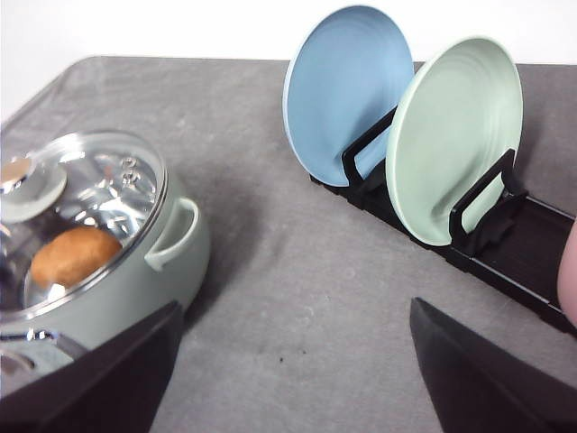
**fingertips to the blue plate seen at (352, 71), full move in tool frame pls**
The gripper should go 67 mm right, 56 mm up and 413 mm forward.

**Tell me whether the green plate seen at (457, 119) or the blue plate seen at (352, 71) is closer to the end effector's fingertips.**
Go with the green plate.

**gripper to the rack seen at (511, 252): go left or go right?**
Confirmed: right.

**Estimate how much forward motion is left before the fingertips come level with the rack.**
Around 279 mm to go.

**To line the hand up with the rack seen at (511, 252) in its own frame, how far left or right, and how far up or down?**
The in-plane displacement from the gripper axis to the rack seen at (511, 252) amounts to 225 mm right and 118 mm down.

